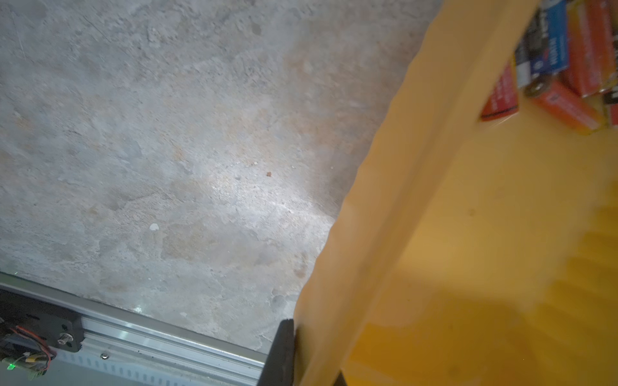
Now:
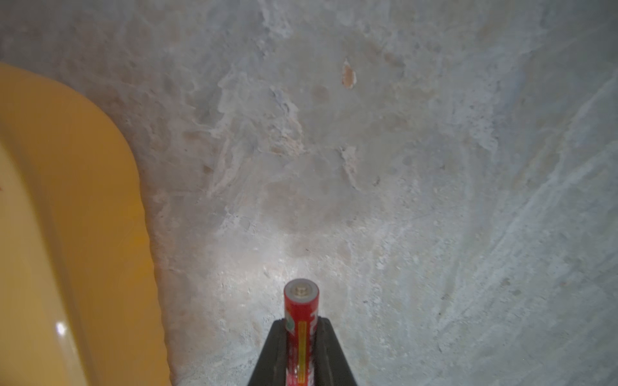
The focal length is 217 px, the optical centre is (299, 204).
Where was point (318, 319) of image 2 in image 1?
moved
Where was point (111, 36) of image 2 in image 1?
out of view
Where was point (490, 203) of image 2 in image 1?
out of view
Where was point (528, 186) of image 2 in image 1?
out of view
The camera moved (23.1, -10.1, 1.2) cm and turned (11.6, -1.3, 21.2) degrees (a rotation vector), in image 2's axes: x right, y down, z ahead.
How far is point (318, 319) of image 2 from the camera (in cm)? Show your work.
In image 1: it moved, so can't triangulate
Estimated depth ≈ 9.0 cm
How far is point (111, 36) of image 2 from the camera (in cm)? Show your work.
In image 1: out of view, so can't triangulate
Estimated depth ≈ 10.3 cm
